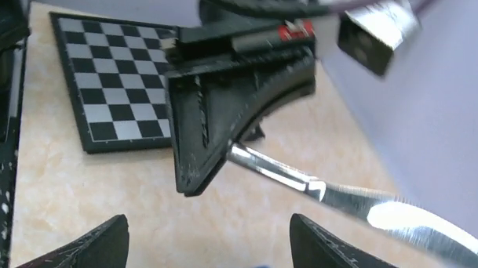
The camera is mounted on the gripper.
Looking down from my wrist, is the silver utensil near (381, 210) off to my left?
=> no
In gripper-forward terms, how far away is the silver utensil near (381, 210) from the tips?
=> ~3.2 cm
